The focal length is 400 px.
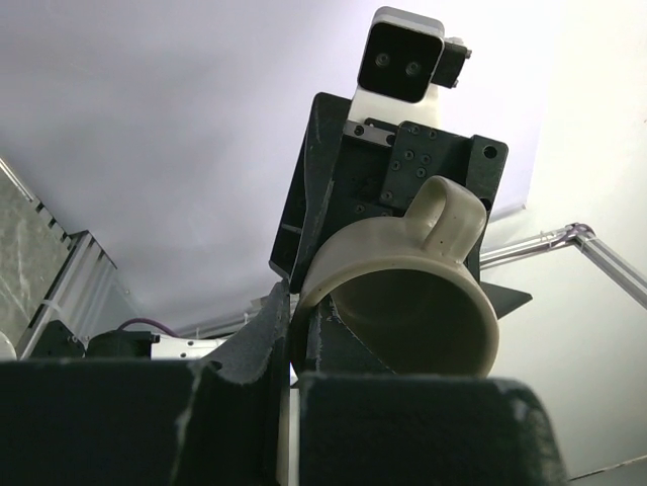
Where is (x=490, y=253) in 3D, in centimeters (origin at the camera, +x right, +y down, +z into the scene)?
(36.1, 1.7, 84.4)

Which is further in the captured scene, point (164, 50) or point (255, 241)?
point (255, 241)

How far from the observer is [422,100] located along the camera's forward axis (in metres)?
0.238

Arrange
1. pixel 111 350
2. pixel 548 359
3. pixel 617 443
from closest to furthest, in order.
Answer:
pixel 111 350, pixel 548 359, pixel 617 443

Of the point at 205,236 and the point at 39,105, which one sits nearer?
the point at 39,105

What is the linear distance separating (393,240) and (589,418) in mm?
2160

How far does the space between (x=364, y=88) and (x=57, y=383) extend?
0.234 meters

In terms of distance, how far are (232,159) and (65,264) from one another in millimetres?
304

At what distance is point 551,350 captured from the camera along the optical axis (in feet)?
4.334

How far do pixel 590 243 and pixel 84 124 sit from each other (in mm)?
937

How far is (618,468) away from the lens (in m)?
2.190

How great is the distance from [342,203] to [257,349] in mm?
151

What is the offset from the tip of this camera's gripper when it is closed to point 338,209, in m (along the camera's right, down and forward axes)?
(0.015, -0.038, 0.077)

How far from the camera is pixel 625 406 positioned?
5.718ft

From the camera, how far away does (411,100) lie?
236mm

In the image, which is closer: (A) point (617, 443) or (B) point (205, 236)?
(B) point (205, 236)

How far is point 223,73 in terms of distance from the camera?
22.38 inches

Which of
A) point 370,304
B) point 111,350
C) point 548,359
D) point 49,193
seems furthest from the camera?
point 548,359

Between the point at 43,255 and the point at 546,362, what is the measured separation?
147.9 cm

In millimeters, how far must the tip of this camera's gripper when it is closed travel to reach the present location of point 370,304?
35

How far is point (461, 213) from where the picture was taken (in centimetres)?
11.5

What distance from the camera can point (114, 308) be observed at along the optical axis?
694 mm

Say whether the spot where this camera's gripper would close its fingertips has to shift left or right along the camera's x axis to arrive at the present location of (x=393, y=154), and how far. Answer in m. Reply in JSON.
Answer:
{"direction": "right", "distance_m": 0.046}

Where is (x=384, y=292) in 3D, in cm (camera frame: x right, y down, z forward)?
(2.7, 2.0, 16.8)

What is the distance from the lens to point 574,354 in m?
1.372

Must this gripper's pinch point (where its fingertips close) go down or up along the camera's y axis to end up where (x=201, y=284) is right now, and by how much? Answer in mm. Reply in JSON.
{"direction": "down", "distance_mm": 60}

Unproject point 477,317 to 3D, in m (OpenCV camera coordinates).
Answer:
(0.052, 0.024, 0.131)
